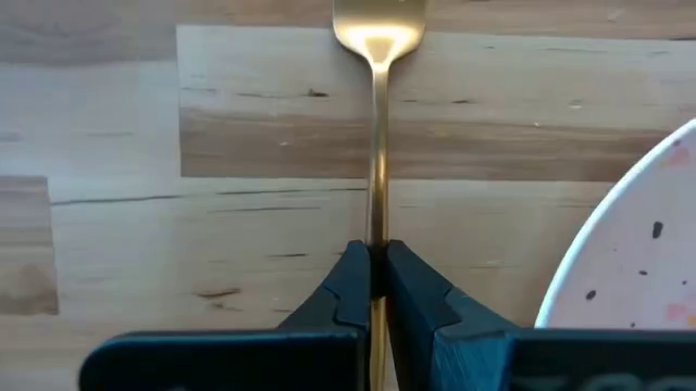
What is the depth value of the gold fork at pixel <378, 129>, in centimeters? 10.7cm
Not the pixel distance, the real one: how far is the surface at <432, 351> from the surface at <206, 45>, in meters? 0.102m
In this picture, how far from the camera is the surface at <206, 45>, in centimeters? 10.4cm
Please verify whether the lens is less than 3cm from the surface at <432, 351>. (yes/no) no
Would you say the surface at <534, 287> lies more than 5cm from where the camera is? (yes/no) yes
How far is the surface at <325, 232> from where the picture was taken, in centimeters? 11.4cm
